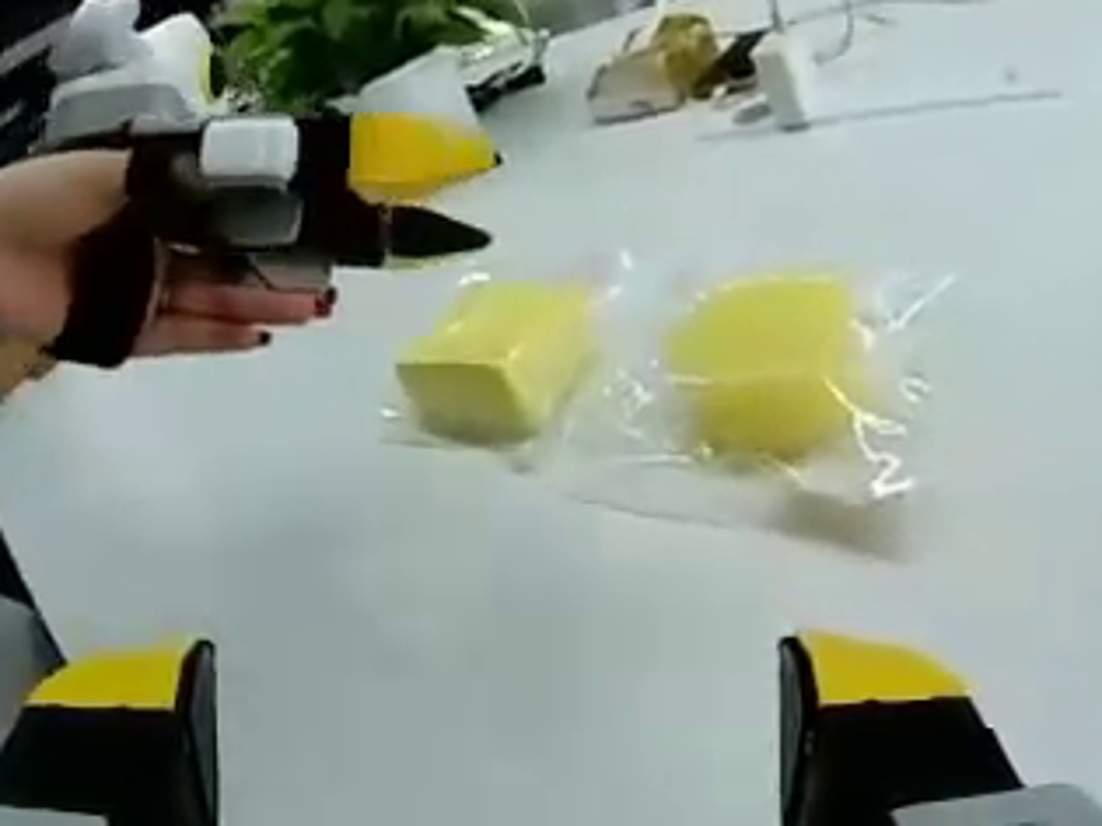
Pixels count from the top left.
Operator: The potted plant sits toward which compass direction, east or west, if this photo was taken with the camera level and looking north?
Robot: west
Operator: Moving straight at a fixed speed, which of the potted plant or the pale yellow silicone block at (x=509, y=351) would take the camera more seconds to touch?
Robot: the potted plant
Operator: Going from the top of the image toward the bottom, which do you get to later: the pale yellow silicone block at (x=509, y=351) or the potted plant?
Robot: the pale yellow silicone block
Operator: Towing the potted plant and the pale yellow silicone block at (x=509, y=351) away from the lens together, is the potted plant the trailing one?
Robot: no
